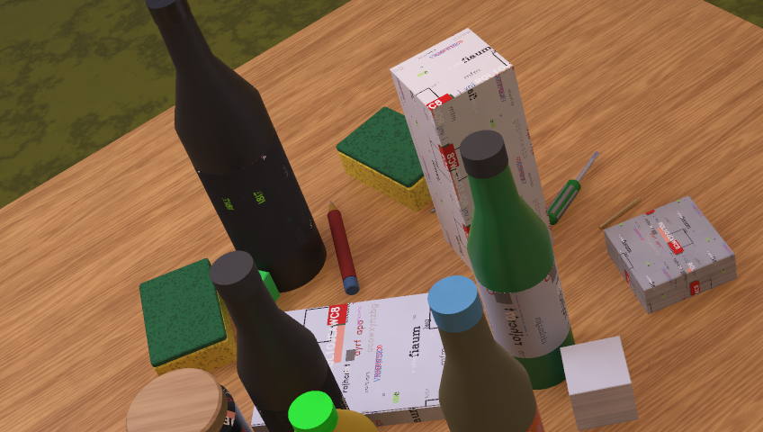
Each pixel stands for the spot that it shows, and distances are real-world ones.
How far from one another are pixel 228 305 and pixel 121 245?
440mm

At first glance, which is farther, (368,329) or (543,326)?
(368,329)

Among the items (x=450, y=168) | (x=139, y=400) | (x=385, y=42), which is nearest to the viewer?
(x=139, y=400)

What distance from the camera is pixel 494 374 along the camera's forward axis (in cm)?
70.7

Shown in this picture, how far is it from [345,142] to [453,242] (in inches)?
6.79

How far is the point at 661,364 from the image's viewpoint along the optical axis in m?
0.887

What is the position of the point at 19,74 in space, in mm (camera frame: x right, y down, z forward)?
(-845, -331, 2690)

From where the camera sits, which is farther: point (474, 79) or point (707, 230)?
point (707, 230)

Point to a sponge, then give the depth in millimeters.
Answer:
(386, 159), 1088 millimeters

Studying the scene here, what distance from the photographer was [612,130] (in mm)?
1091

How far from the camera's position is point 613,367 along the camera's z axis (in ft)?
2.758

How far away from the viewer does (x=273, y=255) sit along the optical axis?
1020 millimetres

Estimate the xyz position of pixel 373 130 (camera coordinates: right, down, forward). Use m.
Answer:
(-0.007, -0.083, 1.124)

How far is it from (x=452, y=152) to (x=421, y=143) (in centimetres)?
5.3

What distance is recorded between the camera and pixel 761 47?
112.0cm

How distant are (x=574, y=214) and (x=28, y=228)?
1.911 ft

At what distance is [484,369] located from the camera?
0.703 metres

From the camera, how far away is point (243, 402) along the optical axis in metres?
0.971
